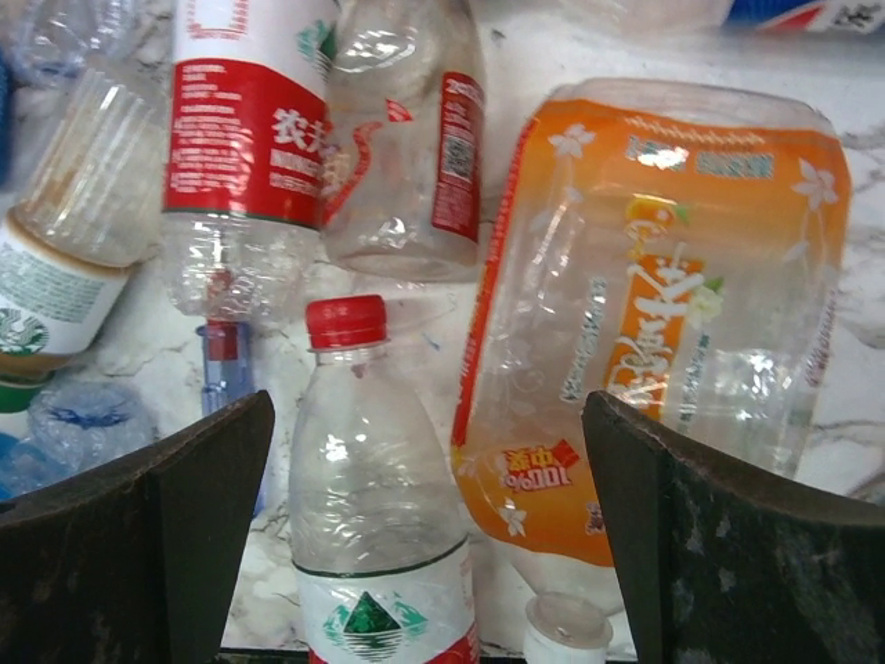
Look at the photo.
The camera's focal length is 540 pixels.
Operator: How far in front of the end effector tip, along its axis, is the green cap seen at [20, 390]? Answer in a sentence.
Robot: I'd say 6.3 cm.
Operator: if the hand moves 16 cm straight ahead, does it still fall short of the bottle seen at [407, 100]
Reply YES or NO.
Robot: NO
Operator: How far do the fingertips need to slide left or right to match up with the bottle seen at [407, 100]? Answer in a sentence.
Robot: I'd say 0.8 cm to the left.
Operator: Where does the green cap seen at [20, 390] sit laterally compared with the fingertips? Tell me briefly.
Robot: 19.5 cm to the left, more or less.
